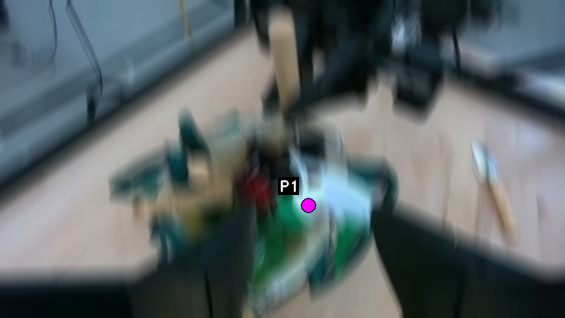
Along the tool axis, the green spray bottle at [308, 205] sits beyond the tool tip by 3.9 inches.
